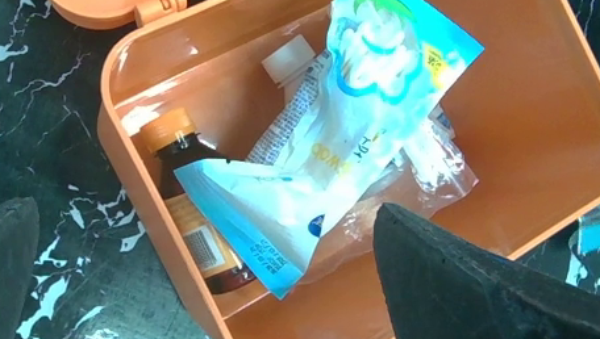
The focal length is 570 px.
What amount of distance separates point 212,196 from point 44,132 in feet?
0.367

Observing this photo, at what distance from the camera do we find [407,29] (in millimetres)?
280

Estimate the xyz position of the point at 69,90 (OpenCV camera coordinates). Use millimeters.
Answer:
(-132, -46, 309)

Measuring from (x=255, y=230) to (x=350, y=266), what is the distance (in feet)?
0.258

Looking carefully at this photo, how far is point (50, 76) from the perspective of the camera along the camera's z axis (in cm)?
30.5

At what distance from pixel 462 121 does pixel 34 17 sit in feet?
0.880

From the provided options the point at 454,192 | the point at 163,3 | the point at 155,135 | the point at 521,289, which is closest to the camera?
the point at 521,289

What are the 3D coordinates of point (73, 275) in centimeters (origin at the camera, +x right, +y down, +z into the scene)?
(-12.7, 5.9, 30.5)

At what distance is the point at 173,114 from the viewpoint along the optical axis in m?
0.301

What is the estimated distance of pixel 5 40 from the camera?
0.297 meters

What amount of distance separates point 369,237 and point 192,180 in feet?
0.392

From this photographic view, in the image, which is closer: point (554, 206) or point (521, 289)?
point (521, 289)

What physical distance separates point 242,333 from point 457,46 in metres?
0.184

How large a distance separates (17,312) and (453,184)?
9.47 inches

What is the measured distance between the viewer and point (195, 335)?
330mm

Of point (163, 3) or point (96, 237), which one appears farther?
point (96, 237)

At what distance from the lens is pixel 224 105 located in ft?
1.117

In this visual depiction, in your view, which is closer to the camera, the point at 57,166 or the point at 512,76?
the point at 57,166

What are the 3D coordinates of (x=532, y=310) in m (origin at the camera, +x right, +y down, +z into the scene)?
(0.031, 0.019, 0.084)

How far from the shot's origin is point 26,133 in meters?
0.299

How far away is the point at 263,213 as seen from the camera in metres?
0.271

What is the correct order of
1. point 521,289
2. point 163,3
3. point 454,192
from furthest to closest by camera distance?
point 454,192 → point 163,3 → point 521,289

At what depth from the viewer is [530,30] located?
0.304m
